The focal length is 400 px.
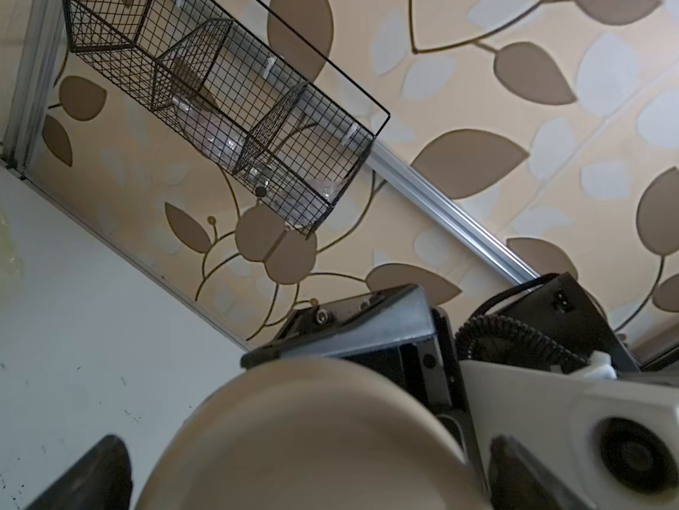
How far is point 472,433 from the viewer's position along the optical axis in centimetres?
18.0

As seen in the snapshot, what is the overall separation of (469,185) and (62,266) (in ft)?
2.066

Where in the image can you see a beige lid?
(310, 492)

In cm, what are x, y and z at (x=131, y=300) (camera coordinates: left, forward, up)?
(34.6, 63.4, -7.1)

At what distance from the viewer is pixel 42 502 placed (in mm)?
69

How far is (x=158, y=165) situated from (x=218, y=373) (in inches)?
13.68

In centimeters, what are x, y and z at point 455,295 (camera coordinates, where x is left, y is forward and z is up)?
(-18.3, 65.3, -5.9)

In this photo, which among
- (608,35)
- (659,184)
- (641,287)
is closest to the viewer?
(608,35)

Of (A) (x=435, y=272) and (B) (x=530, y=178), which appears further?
(A) (x=435, y=272)

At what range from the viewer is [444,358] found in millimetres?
196

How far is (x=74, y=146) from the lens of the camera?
2.190 ft

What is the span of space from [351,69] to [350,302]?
413mm

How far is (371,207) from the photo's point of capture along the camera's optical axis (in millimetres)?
613

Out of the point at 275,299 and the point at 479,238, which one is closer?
the point at 479,238

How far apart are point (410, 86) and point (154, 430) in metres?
0.556

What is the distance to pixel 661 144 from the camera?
503mm

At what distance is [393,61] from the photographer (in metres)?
0.512

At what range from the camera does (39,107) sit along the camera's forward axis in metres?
0.628
